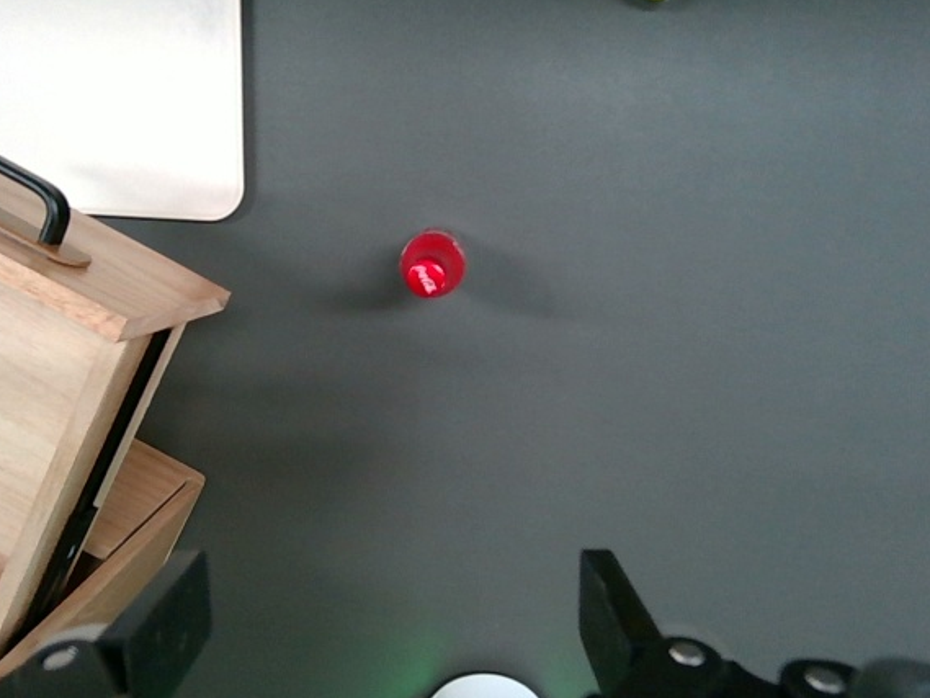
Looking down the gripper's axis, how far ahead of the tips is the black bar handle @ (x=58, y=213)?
The black bar handle @ (x=58, y=213) is 22.1 centimeters ahead.

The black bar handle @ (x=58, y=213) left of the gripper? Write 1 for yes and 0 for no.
1

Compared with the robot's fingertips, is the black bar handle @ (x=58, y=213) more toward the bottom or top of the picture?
The black bar handle @ (x=58, y=213) is nearer the top of the picture than the robot's fingertips.

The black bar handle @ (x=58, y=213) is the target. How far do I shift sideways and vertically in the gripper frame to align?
In gripper coordinates, pointing the fingers straight at the black bar handle @ (x=58, y=213) calls for a shift of 20.6 centimeters left and 10.2 centimeters up.

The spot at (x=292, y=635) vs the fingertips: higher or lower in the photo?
The spot at (x=292, y=635) is lower in the photo.

